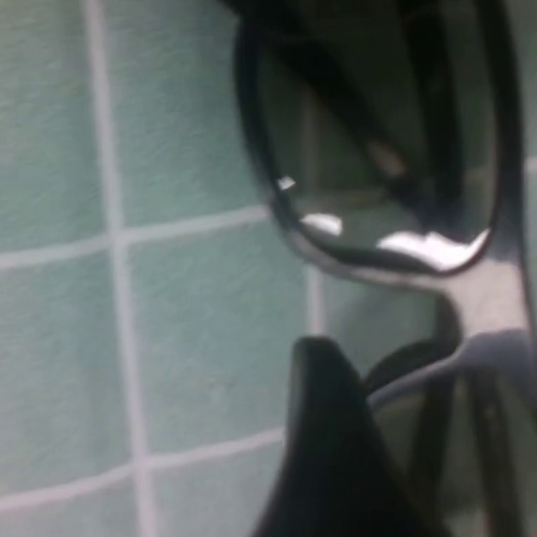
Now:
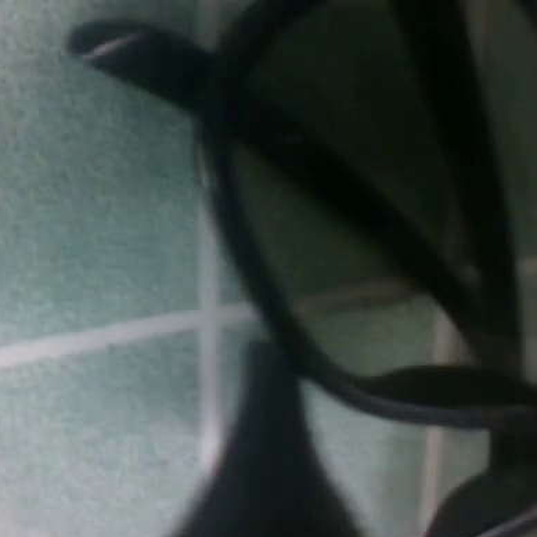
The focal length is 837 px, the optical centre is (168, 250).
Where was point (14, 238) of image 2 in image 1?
[180, 149]
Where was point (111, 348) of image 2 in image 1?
[242, 227]
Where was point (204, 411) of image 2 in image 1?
[307, 278]
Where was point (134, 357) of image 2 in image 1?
[258, 235]
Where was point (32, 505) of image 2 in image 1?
[191, 339]
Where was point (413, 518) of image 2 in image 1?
on the gripper
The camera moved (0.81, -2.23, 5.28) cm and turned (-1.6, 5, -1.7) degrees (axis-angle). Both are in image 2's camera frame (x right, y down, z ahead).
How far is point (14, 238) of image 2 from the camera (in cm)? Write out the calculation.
Same point in image 1: (180, 149)
Lens distortion: small
Without the rotation = (180, 149) rotated by (1.6, -5, 1.7) degrees = (110, 124)
Parallax in y = 124 - 238 = -114 px
Pixels from centre = 124 - 250 = -126 px
Depth = (focal length * move down - pixels from centre * move ahead) / parallax = (837 * (-2.23) - (-126) * 5.28) / (-114) = (-1866.51 - (-665.28)) / (-114) = -1201.23 / (-114) = 10.5 cm
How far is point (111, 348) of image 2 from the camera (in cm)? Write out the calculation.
Same point in image 1: (242, 227)
Lens distortion: small
Without the rotation = (242, 227) rotated by (1.6, -5, 1.7) degrees = (170, 205)
Parallax in y = 205 - 348 = -143 px
Pixels from centre = 205 - 250 = -45 px
Depth = (focal length * move down - pixels from centre * move ahead) / parallax = (837 * (-2.23) - (-45) * 5.28) / (-143) = (-1866.51 - (-237.6)) / (-143) = -1628.91 / (-143) = 11.4 cm
